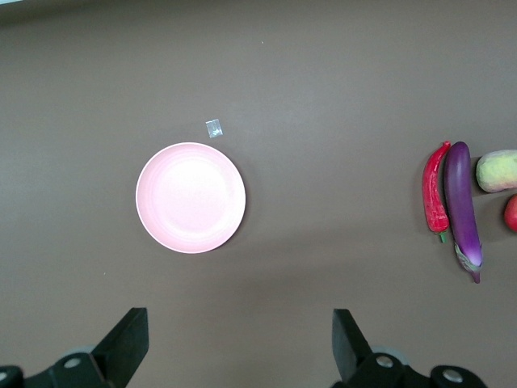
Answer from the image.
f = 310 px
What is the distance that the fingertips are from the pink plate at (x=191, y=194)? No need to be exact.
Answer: 43 cm
